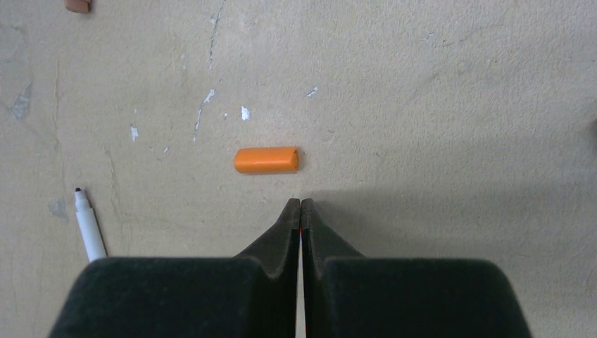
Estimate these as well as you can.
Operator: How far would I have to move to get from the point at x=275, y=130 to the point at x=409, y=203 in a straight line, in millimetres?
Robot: About 74 millimetres
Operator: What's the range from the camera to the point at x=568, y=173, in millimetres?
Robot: About 125 millimetres
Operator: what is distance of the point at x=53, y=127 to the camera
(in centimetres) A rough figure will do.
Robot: About 19 centimetres
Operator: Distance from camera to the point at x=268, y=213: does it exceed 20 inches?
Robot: No
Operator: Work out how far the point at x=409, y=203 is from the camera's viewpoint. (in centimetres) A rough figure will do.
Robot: About 14 centimetres
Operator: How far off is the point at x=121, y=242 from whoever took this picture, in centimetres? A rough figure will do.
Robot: About 19 centimetres
